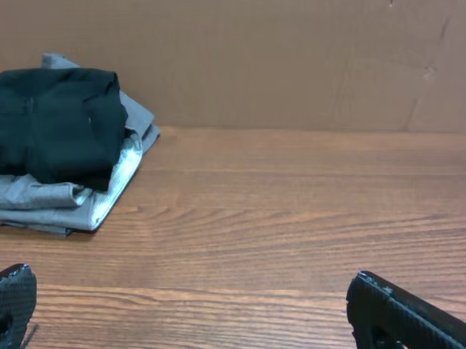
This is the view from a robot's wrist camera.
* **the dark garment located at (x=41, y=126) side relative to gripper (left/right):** Left.
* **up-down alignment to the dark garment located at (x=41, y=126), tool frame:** 2.1 inches down.
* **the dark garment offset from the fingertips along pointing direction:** 11.3 inches.
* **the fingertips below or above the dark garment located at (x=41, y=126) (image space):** Below.
